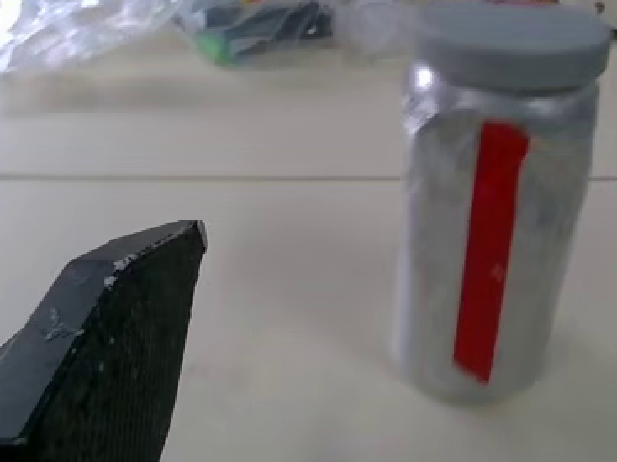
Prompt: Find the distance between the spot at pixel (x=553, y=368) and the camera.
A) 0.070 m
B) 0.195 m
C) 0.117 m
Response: B)

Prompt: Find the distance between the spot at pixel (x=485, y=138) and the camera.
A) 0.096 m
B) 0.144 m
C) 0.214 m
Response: B)

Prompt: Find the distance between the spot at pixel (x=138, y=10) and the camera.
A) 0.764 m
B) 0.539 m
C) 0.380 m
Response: C)

